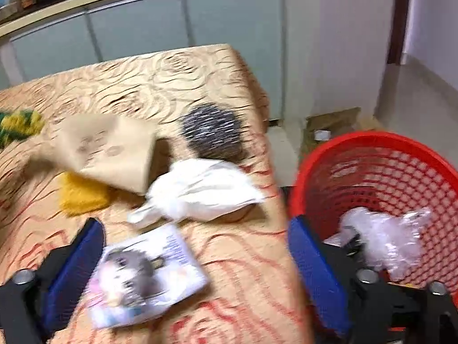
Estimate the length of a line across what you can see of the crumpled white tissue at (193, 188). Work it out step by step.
True size ≈ 4.8 cm
Opposite edges: (191, 158), (197, 221)
Apparent size = sqrt((197 - 191)^2 + (221 - 158)^2) = 63 px
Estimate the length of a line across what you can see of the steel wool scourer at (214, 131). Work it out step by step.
True size ≈ 5.1 cm
Opposite edges: (182, 131), (239, 131)
Apparent size = 239 - 182 = 57 px
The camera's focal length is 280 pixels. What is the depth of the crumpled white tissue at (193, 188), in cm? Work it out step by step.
Depth = focal length * true size / apparent size = 280 * 4.8 / 63 = 21.3 cm
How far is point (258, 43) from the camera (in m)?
1.034
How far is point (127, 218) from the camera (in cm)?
21.3
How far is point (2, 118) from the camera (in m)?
0.226
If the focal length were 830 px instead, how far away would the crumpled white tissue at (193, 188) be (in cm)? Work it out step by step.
Depth = focal length * true size / apparent size = 830 * 4.8 / 63 = 63.2 cm
